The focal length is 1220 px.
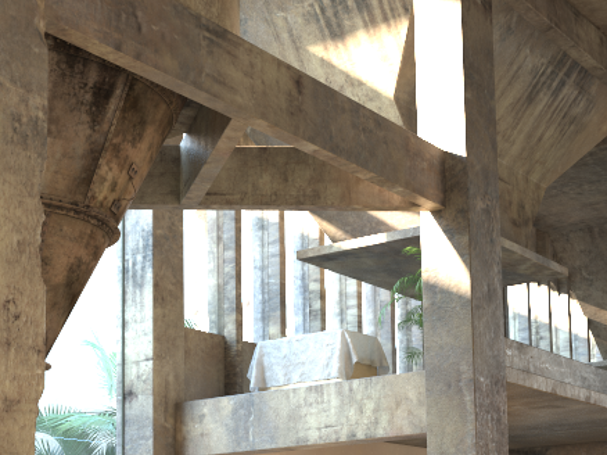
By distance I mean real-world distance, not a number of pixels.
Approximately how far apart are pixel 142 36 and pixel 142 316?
6.46 metres

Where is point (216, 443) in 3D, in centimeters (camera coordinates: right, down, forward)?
(-108, 266, 1510)

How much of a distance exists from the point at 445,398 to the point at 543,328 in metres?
12.5

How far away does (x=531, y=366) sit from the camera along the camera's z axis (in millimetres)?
14342

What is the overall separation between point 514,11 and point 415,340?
627 cm

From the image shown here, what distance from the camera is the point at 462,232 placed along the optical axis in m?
13.1

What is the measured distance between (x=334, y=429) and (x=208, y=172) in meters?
3.58

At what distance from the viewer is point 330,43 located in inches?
637

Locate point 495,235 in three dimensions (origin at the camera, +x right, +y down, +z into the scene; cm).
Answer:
(213, 8, 1357)

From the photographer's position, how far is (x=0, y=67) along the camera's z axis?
752 centimetres

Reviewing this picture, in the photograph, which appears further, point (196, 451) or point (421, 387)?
point (196, 451)

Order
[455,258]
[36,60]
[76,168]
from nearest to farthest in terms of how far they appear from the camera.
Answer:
[36,60] → [76,168] → [455,258]

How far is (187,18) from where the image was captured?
10394 millimetres

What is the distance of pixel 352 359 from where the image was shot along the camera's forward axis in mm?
14948

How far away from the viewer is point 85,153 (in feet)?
34.9

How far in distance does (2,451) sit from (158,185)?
6597 mm

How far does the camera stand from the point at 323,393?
14274 mm

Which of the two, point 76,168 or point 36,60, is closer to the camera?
point 36,60

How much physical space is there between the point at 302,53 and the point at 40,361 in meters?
9.78

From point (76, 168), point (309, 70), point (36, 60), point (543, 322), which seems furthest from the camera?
point (543, 322)

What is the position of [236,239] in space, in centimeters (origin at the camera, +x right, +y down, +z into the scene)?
(-91, 18, 1710)

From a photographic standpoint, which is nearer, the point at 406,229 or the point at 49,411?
the point at 406,229

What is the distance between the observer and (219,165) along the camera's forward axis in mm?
12063
